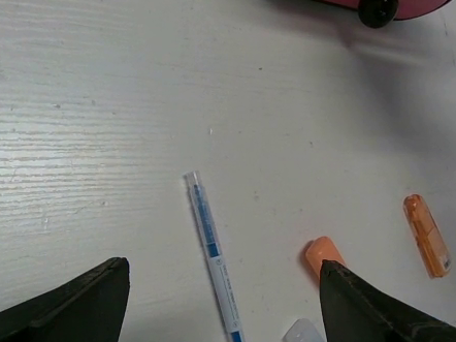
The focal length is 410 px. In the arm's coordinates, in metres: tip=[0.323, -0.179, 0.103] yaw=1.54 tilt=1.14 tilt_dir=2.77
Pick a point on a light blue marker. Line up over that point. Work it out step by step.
Light blue marker: pixel (197, 192)
Where the gripper would land: (129, 272)
Error right in the picture ~ 0.039 m
Error up in the picture ~ 0.048 m
Picture right, in the arm's axes = (cos(yaw), sin(yaw)) = (cos(1.54), sin(1.54)) = (0.031, 1.000)
Picture up, in the arm's axes = (-sin(yaw), cos(yaw)) = (-1.000, 0.031)
Move = error right * picture right + error up * picture up = 0.039 * (0.031, 1.000) + 0.048 * (-1.000, 0.031) = (-0.047, 0.040) m
Goal = tip + move = (0.323, -0.179) + (-0.047, 0.040) = (0.276, -0.139) m
Length of the move = sqrt((-0.047)**2 + 0.040**2) = 0.062 m
Lined up before the move (within 0.02 m)? 0.062 >= 0.02, so no
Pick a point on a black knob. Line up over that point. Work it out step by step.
Black knob: pixel (379, 2)
Where the gripper would land: (129, 272)
Error right in the picture ~ 0.168 m
Error up in the picture ~ 0.206 m
Picture right, in the arm's axes = (cos(yaw), sin(yaw)) = (cos(1.54), sin(1.54)) = (0.031, 1.000)
Picture up, in the arm's axes = (-sin(yaw), cos(yaw)) = (-1.000, 0.031)
Move = error right * picture right + error up * picture up = 0.168 * (0.031, 1.000) + 0.206 * (-1.000, 0.031) = (-0.201, 0.174) m
Goal = tip + move = (0.323, -0.179) + (-0.201, 0.174) = (0.122, -0.005) m
Length of the move = sqrt((-0.201)**2 + 0.174**2) = 0.266 m
Lined up before the move (within 0.02 m)? 0.266 >= 0.02, so no
